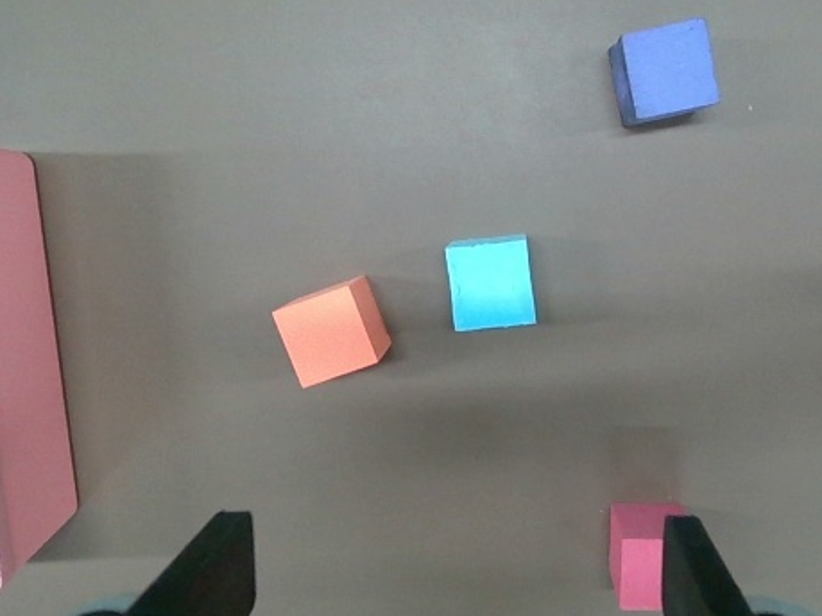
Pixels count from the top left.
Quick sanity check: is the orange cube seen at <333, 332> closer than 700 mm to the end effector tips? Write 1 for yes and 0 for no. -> 1
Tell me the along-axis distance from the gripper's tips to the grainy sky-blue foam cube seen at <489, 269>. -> 329 mm
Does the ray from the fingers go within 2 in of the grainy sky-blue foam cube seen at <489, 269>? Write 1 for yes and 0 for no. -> 1
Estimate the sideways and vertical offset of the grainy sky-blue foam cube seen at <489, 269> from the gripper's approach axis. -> left by 1 mm, up by 33 mm
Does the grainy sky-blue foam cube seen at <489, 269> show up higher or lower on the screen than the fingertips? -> higher
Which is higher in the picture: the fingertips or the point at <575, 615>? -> the fingertips
